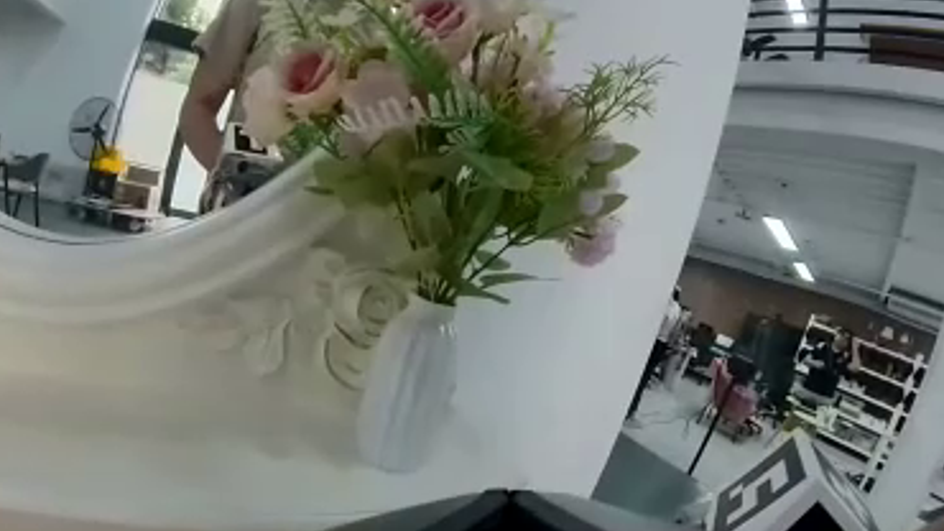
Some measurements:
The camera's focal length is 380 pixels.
**Question:** Planning a pinch grasp: is the vase at 404,386 narrower than the 1.2 inches finger gap? Answer yes or no.
**Answer:** no

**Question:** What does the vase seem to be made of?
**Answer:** Glossy white ceramic, it seems

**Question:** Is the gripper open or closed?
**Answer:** It looks closed, as the dark tips at the bottom edge meet in the middle.

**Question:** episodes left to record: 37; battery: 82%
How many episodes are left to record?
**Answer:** 37 episodes

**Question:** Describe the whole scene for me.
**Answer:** A white vase of pink and cream flowers with green leaves stands on a white surface, in front of a mirror with a carved pale frame. The mirror reflects part of a person, a fan and a chair. Off to the right is a large room with ceiling lights, shelves and people in the background.

